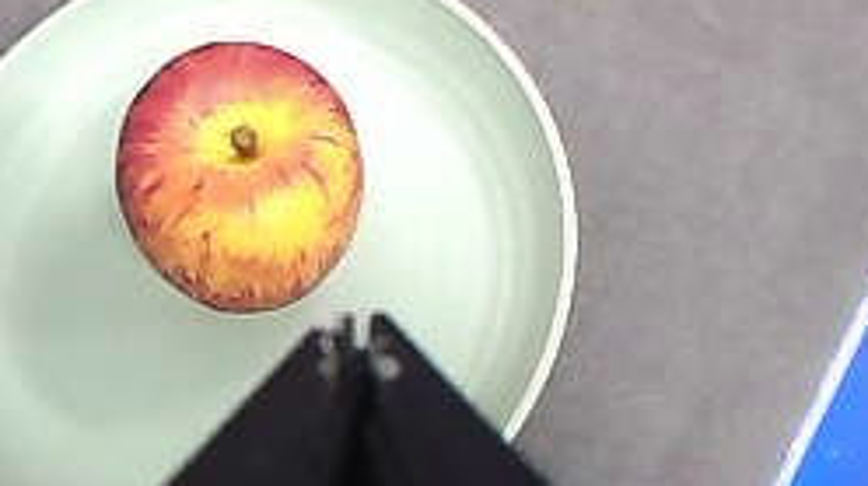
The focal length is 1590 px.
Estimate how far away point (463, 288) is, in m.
0.468
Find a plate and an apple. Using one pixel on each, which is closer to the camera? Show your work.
Plate: pixel (68, 375), depth ≈ 47.9 cm
Apple: pixel (239, 148), depth ≈ 41.5 cm
Compare the depths: 41.5 < 47.9
Closer: apple
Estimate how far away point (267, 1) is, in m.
0.516
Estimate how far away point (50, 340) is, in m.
0.485
